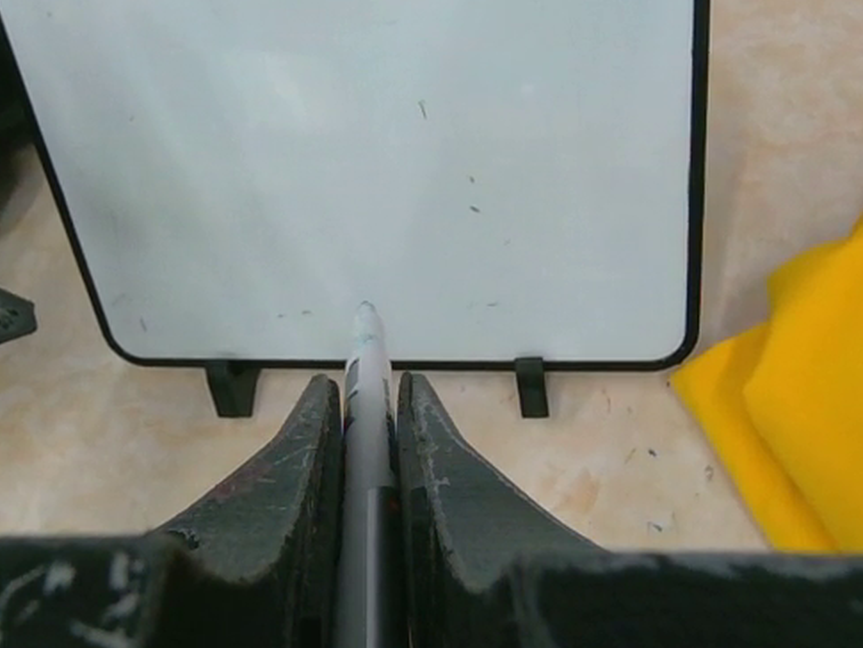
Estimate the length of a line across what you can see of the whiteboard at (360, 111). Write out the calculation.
Physical span ≈ 29.3 cm
Edge pixels: (32, 111), (703, 111)
Span in pixels = 703 - 32 = 671 px
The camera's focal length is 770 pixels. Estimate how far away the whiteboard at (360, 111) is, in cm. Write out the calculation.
Distance = focal length * physical span / span in pixels = 770 * 29.3 / 671 = 33.6 cm
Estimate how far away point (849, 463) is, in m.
0.285
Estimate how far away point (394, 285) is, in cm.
35.4
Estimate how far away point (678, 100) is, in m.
0.289
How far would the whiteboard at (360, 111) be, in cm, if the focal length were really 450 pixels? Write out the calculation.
Distance = focal length * physical span / span in pixels = 450 * 29.3 / 671 = 19.6 cm
